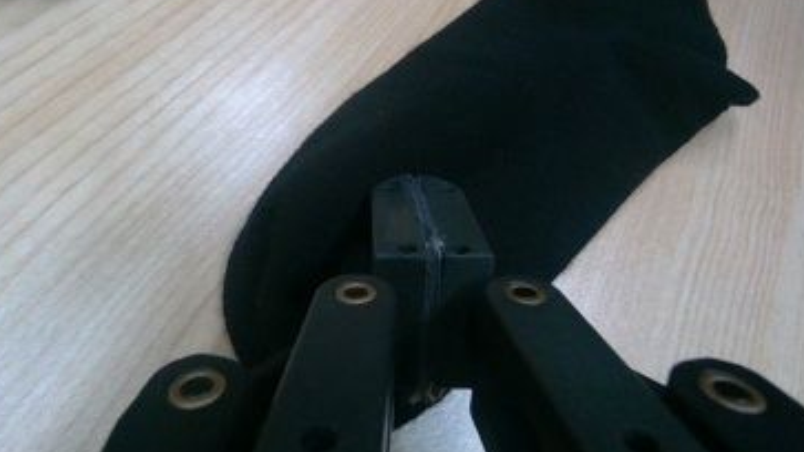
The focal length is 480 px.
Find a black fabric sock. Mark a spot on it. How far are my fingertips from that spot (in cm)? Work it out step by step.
Where the fingertips would meet: at (408, 234), depth ≈ 11.4 cm
Black fabric sock: at (539, 107), depth ≈ 13.5 cm
Forward = object depth - fingertip depth = 13.5 - 11.4 = 2.1 cm
Right of the fingertips ≈ 3.8 cm
Down from the fingertips ≈ -3.4 cm
Total distance = sqrt(forward^2 + right^2 + down^2) = sqrt(2.1^2 + 3.8^2 + (-3.4)^2) = 5.5 cm
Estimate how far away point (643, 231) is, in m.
0.131
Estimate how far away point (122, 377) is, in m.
0.089
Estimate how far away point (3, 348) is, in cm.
8.7
